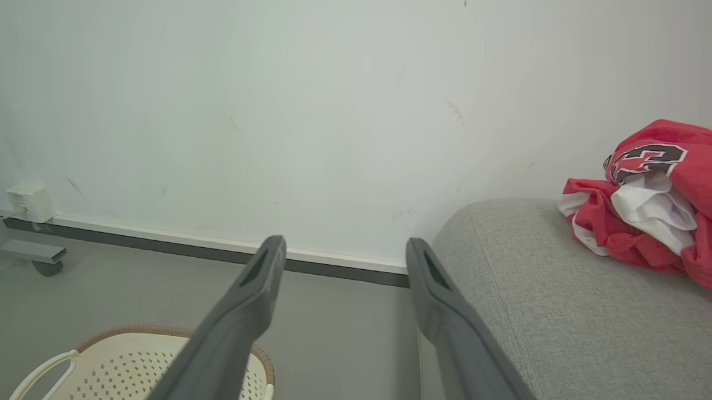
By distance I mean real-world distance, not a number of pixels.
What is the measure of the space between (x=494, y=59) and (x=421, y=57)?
4.62 inches

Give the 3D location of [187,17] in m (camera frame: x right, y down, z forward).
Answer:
(-0.298, -0.324, 0.553)

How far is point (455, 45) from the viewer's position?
1.709 ft

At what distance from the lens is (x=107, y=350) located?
0.425 metres

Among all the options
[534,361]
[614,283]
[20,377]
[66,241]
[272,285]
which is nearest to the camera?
[272,285]

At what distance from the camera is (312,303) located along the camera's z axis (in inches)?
27.60

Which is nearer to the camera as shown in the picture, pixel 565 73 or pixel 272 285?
pixel 272 285

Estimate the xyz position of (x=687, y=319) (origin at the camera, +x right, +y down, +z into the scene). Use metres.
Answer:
(0.282, 0.100, 0.242)

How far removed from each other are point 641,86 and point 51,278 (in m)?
1.295

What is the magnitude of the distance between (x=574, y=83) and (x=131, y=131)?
0.871 metres

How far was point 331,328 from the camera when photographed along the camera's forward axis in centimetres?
64.3

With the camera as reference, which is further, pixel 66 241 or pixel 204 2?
pixel 66 241

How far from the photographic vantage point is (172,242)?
79.8 cm

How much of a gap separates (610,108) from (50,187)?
4.202ft

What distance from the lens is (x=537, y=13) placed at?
486 mm

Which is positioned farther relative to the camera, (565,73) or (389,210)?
(389,210)

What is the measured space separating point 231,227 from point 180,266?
18.2cm

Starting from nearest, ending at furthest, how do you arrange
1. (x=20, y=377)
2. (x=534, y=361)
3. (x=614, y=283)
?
(x=534, y=361)
(x=614, y=283)
(x=20, y=377)

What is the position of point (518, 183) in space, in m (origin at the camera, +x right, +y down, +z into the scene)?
(0.317, -0.031, 0.611)

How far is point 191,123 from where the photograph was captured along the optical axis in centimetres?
64.4

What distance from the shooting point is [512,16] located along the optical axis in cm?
49.2

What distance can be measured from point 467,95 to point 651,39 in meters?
0.285

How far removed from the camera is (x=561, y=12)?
0.479 metres
